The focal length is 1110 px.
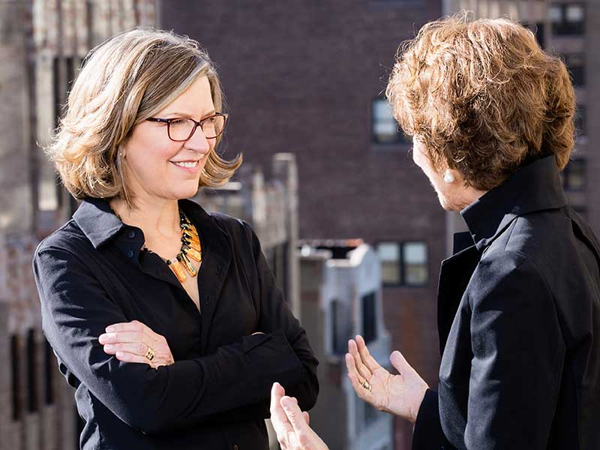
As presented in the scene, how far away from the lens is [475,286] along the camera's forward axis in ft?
9.25

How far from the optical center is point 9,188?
54.0ft

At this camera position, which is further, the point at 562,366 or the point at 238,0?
the point at 238,0

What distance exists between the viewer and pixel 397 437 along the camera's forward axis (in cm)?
3756

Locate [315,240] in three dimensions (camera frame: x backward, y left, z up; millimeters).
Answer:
(-38750, -537, -537)

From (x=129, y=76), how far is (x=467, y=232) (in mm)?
1125

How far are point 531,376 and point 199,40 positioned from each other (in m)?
37.1

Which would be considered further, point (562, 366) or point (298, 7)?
point (298, 7)

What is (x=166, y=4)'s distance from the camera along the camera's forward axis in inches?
1513

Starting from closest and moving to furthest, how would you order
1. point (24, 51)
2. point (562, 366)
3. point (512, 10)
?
point (562, 366), point (24, 51), point (512, 10)

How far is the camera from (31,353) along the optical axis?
16156 mm

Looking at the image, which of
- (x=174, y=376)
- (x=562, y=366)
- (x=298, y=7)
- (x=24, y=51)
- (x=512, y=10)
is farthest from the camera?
(x=298, y=7)

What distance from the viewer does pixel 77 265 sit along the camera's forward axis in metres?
3.41

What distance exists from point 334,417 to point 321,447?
28591 mm

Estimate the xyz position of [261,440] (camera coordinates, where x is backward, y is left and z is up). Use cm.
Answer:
(-362, 13, -70)

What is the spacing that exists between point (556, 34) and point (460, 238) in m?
38.7

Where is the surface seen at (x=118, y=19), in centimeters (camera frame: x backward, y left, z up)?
(-1859, 305, 344)

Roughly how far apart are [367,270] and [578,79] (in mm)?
11780

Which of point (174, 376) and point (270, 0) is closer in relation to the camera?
point (174, 376)

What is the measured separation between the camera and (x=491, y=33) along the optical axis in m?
2.98

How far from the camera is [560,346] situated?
2.75 m

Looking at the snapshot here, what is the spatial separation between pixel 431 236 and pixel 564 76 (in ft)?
117

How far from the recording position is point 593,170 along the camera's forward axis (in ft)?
128
